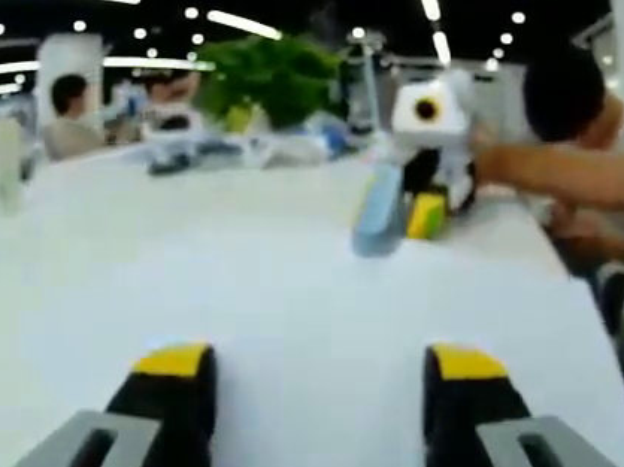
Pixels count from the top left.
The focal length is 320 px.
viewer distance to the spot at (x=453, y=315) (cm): 15
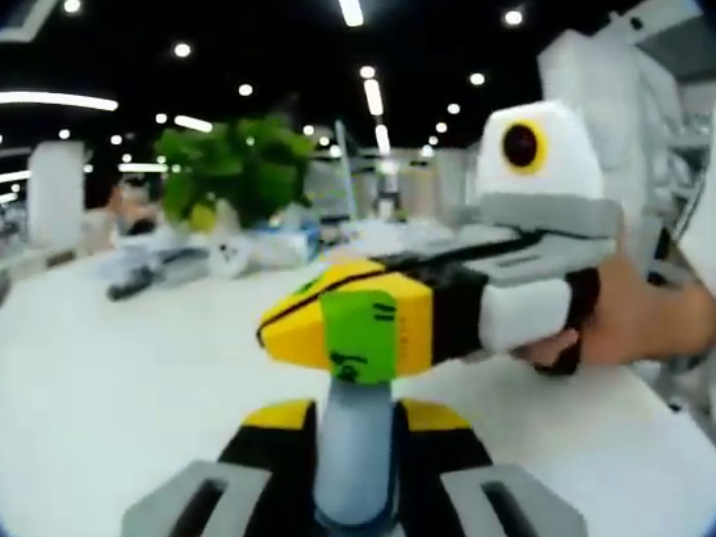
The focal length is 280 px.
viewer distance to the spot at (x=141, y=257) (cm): 35
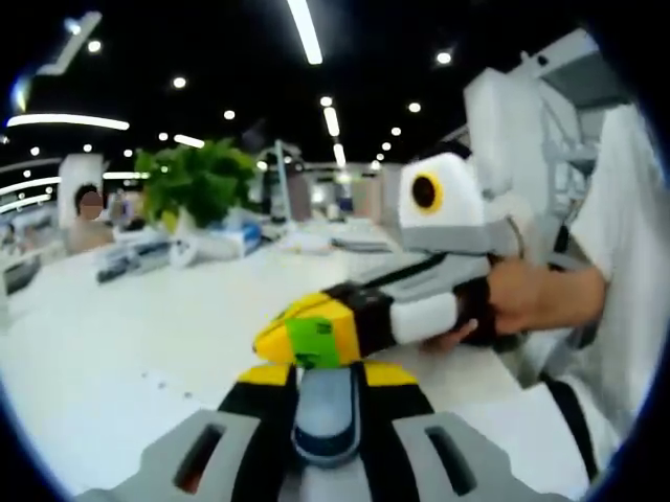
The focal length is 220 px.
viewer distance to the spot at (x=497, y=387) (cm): 10
